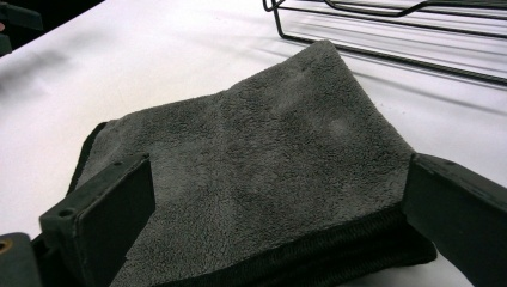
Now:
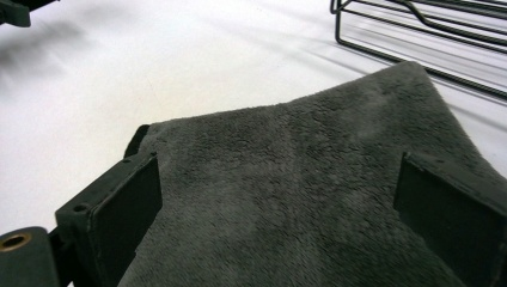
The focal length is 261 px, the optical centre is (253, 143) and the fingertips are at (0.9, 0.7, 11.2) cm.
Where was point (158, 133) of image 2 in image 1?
[113, 126]
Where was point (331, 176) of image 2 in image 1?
[251, 142]
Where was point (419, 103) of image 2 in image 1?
[326, 73]
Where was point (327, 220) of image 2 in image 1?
[242, 177]
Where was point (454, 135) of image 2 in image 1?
[354, 95]
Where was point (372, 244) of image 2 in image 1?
[276, 190]
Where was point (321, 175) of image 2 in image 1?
[242, 142]
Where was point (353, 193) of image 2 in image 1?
[267, 152]
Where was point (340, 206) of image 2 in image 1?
[255, 164]
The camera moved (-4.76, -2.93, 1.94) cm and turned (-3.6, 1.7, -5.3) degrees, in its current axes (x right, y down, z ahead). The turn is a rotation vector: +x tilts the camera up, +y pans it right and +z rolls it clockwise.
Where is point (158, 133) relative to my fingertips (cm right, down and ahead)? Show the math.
Match in image 1: (113, 126)
Lens distortion: small
Without the rotation = (113, 126) rotated by (3.6, -1.7, 5.3) degrees = (105, 95)
Shift in x = 105 - 158 = -53 px
Pixels from centre = 105 - 253 = -148 px
Depth = (focal length * move right - pixels from centre * move ahead) / shift = (261 * (-4.76) - (-148) * 1.94) / (-53) = (-1242.36 - (-287.12)) / (-53) = -955.24 / (-53) = 18.0 cm
Right of the camera = (x - centre x) * depth / focal length = (158 - 253) * 18.0 / 261 = -6.6 cm
Down from the camera = (y - centre y) * depth / focal length = (133 - 143) * 18.0 / 261 = -0.7 cm
From the fingertips = (right, down, depth) - fingertips = (-6.6, -0.7, 18.0) - (0.9, 0.7, 11.2) = (-7.5, -1.4, 6.8) cm
Between the fingers? no
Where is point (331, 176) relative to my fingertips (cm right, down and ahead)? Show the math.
Match in image 1: (251, 142)
Lens distortion: small
Without the rotation = (251, 142) rotated by (3.6, -1.7, 5.3) degrees = (244, 125)
Shift in x = 244 - 331 = -87 px
Pixels from centre = 244 - 253 = -9 px
Depth = (focal length * move right - pixels from centre * move ahead) / shift = (261 * (-4.76) - (-9) * 1.94) / (-87) = (-1242.36 - (-17.46)) / (-87) = -1224.9 / (-87) = 14.1 cm
Right of the camera = (x - centre x) * depth / focal length = (331 - 253) * 14.1 / 261 = 4.2 cm
Down from the camera = (y - centre y) * depth / focal length = (176 - 143) * 14.1 / 261 = 1.8 cm
From the fingertips = (right, down, depth) - fingertips = (4.2, 1.8, 14.1) - (0.9, 0.7, 11.2) = (3.3, 1.1, 2.9) cm
Between the fingers? no
